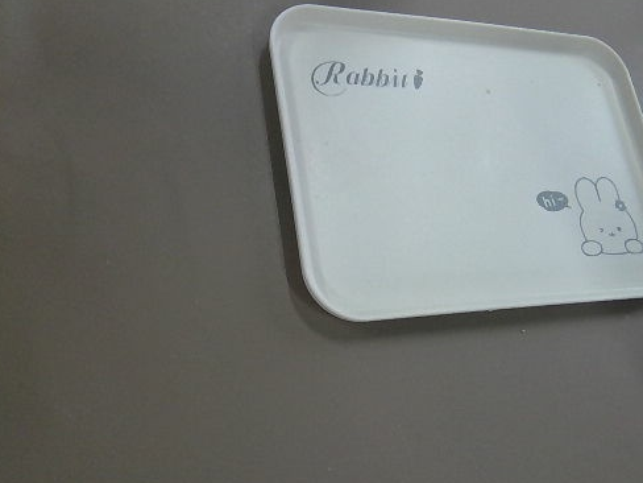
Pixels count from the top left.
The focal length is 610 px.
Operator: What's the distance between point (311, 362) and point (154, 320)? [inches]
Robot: About 3.5 inches
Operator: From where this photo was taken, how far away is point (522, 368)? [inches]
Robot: About 15.4 inches
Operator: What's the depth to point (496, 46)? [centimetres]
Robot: About 48.3 centimetres
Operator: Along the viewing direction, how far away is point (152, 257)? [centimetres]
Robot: About 34.0 centimetres
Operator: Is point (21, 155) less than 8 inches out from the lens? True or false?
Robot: False
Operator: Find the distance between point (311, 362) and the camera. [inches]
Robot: About 13.7 inches
